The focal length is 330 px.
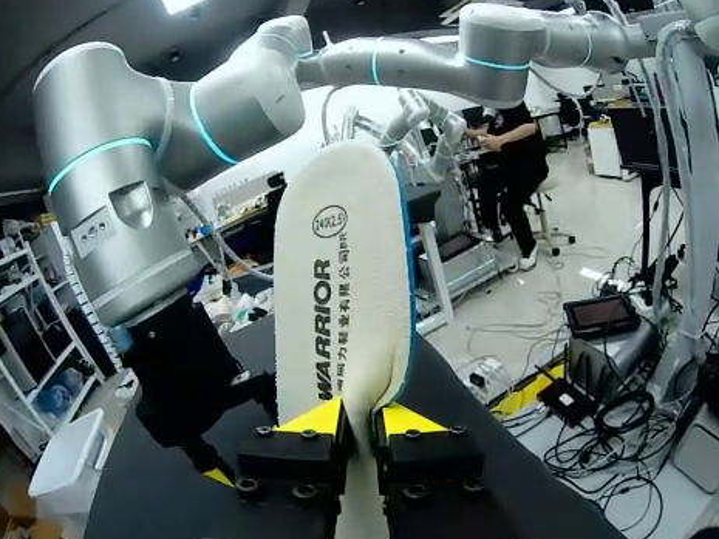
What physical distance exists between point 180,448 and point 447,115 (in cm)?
181.5

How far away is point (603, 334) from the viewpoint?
32.55 inches

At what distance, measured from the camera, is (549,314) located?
1523 mm

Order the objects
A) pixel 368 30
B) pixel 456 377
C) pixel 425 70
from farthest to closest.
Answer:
pixel 368 30 → pixel 425 70 → pixel 456 377

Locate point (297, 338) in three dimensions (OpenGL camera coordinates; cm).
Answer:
(-2.5, -2.8, -12.8)

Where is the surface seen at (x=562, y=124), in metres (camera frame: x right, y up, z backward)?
(3.590, 2.643, -4.610)

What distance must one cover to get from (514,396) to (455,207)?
1.262 meters

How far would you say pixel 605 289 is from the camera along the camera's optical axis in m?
1.443

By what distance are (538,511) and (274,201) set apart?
4128 millimetres

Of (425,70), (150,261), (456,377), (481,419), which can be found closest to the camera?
(150,261)

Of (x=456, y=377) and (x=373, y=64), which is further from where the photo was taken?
(x=373, y=64)

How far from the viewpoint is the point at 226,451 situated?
40.5 cm

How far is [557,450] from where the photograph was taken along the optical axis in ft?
2.564

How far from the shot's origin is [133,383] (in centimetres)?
158.2

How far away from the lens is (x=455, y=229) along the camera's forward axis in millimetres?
2030

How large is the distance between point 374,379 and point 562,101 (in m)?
6.737

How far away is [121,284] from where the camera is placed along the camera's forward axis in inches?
6.96

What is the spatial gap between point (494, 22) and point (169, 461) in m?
0.868

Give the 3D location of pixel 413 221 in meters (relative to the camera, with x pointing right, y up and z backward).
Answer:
(0.250, 0.224, -1.497)

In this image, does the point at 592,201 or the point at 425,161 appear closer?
the point at 425,161

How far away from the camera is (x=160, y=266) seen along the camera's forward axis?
0.196 metres

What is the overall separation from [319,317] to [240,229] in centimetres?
417.4
